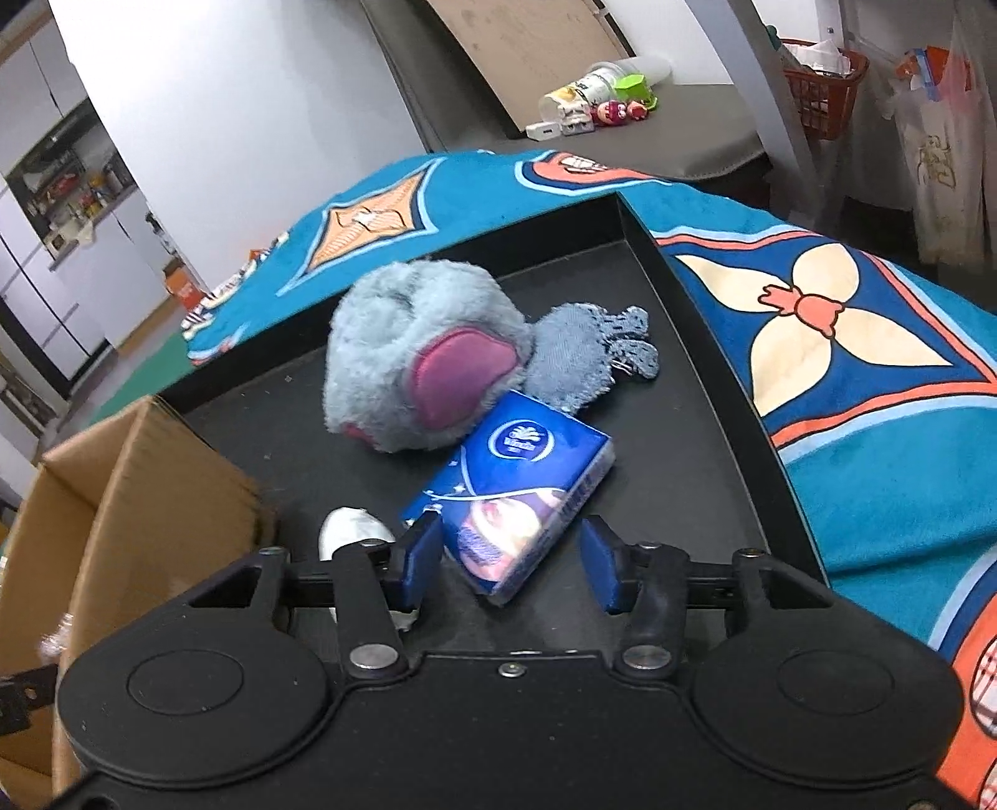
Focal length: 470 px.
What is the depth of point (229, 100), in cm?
94.3
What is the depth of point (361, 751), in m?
0.04
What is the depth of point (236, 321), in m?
0.41
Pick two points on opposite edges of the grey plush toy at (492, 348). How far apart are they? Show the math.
Real size ≈ 13.6 cm
Edge pixels: (327, 363), (646, 335)
Size in the image = √((646 - 327)² + (363 - 335)²) = 320 px
